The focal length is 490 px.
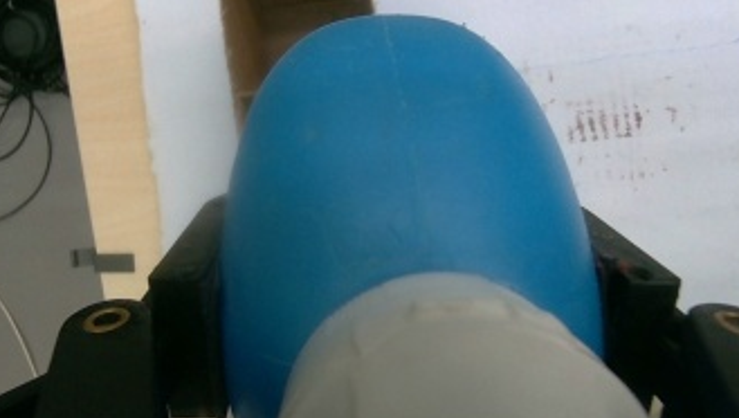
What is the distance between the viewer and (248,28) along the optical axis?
0.401m

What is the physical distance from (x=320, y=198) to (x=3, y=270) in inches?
67.52

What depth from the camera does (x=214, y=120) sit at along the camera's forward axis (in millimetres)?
502

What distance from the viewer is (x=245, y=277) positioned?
0.248ft

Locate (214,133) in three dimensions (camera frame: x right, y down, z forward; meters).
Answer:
(-0.164, -0.079, 0.504)

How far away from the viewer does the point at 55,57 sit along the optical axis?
1.322 m

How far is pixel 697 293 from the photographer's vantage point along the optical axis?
0.515 m

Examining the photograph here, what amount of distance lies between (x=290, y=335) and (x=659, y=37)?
542 millimetres

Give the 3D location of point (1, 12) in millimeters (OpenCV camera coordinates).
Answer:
(-1049, -560, 1304)

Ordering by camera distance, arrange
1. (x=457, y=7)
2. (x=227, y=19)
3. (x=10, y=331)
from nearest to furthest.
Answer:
(x=227, y=19) → (x=457, y=7) → (x=10, y=331)

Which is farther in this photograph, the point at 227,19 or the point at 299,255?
the point at 227,19

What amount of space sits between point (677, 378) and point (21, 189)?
5.496ft

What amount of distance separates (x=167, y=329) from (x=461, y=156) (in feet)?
0.174

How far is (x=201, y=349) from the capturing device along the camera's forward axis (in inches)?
2.98

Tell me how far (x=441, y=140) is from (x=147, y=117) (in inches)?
19.88

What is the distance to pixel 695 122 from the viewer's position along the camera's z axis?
0.496m

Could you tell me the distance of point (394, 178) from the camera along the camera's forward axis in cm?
7.3

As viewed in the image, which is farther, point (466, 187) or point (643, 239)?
point (643, 239)

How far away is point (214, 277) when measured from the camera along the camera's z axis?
7.8 cm

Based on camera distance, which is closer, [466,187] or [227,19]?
[466,187]

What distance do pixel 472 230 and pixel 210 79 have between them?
483 mm

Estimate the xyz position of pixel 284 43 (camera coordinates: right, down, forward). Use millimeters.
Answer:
(-86, -166, 481)

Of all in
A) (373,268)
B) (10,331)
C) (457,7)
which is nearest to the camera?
(373,268)
